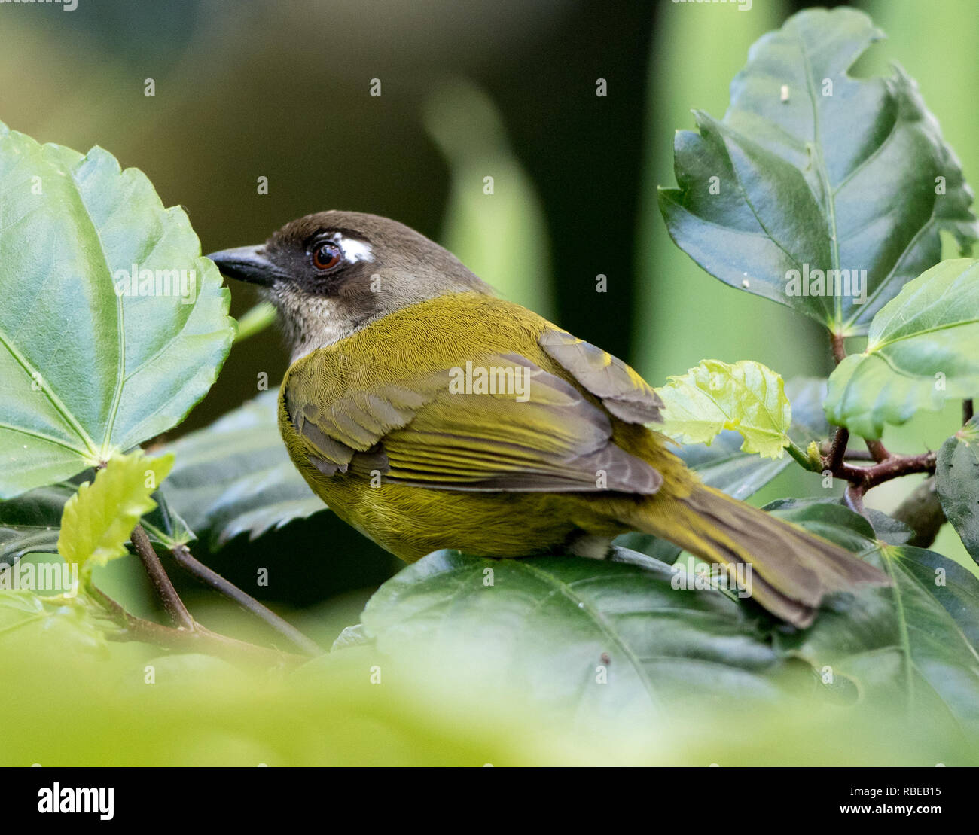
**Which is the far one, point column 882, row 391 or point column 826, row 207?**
Point column 826, row 207, by depth.

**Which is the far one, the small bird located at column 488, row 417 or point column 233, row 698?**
The small bird located at column 488, row 417, by depth.

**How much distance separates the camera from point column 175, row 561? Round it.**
That's 26 cm.

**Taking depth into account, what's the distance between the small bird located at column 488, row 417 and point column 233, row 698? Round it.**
Somewhere around 12 cm.

